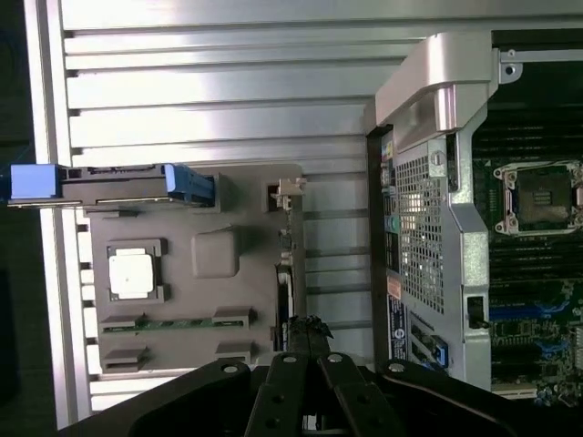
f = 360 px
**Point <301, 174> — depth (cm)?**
37.4cm

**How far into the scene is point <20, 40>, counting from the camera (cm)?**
119.2cm

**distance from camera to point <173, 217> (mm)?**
368mm

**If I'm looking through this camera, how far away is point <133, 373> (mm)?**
379mm

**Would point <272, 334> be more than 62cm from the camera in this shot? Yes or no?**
no

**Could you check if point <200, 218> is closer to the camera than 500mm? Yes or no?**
yes

